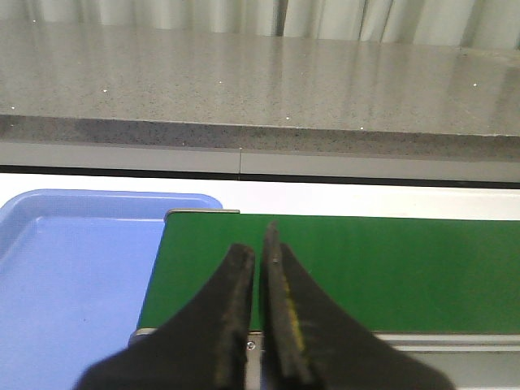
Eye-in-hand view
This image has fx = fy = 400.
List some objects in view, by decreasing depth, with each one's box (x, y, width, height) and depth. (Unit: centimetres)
- blue plastic tray: [0, 190, 222, 200]; 44.2 cm
- green board: [138, 212, 382, 122]; 36.4 cm

